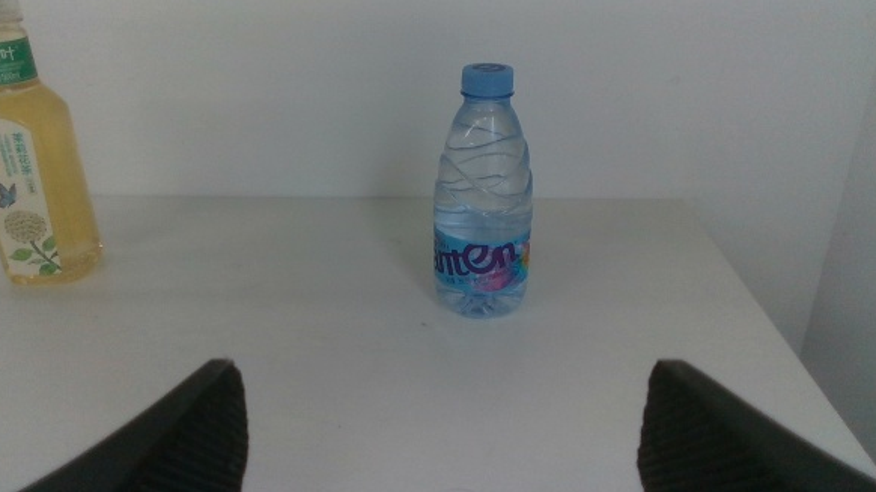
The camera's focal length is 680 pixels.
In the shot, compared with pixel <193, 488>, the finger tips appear higher.
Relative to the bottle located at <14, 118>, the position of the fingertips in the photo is lower.
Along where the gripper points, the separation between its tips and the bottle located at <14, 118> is 35.0 cm.
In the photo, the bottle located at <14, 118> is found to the left of the gripper.
